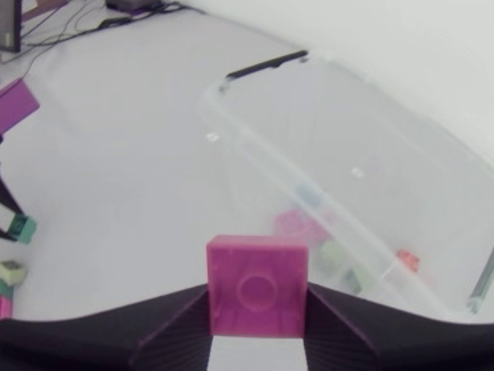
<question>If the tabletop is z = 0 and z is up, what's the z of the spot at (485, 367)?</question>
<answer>About 11.3 inches</answer>
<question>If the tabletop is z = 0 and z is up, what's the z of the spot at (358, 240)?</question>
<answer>About 6.8 inches</answer>
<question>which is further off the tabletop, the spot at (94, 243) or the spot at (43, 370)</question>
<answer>The spot at (43, 370)</answer>
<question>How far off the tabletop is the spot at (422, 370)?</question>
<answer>About 11.3 inches</answer>
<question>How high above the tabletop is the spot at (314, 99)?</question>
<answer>About 4.5 inches</answer>
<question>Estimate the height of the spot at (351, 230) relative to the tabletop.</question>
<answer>About 6.9 inches</answer>
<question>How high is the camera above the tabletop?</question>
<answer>About 13.0 inches</answer>
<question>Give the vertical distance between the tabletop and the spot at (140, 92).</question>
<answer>About 0.0 inches</answer>
